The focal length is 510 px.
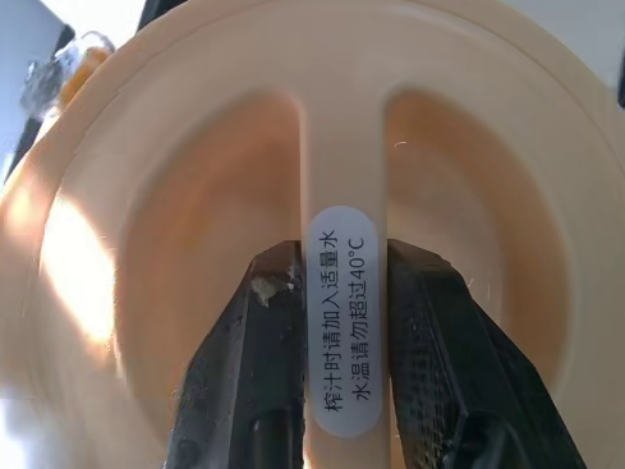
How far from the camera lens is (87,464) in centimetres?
9.3

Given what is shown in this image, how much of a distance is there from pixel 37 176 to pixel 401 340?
81 mm

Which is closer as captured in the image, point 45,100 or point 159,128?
point 159,128

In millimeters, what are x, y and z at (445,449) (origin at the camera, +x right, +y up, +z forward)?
(16, -25, 61)

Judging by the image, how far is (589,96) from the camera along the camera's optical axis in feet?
0.34

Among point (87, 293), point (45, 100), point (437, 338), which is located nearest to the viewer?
point (437, 338)

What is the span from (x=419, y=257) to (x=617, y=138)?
2.00 inches

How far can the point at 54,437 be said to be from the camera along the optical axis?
0.09 m

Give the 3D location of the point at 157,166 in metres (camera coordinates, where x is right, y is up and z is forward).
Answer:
(-0.031, 0.014, 0.099)

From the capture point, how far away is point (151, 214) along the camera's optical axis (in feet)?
0.33

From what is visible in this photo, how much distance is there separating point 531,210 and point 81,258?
0.09 metres

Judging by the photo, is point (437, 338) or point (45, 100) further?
point (45, 100)

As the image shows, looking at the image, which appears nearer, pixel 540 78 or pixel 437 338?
pixel 437 338

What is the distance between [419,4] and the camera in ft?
0.34

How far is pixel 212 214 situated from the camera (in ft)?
0.36

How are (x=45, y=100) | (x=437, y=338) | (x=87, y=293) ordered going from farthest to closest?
(x=45, y=100) → (x=87, y=293) → (x=437, y=338)

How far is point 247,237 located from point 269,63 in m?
0.04

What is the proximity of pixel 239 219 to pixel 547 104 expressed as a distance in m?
0.07

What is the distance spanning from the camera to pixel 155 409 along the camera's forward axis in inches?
3.81

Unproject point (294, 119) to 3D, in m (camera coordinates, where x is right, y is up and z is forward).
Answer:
(-0.004, 0.023, 0.101)

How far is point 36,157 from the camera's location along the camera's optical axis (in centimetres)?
10.6

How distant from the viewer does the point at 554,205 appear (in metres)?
0.10

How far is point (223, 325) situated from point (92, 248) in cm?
4.4
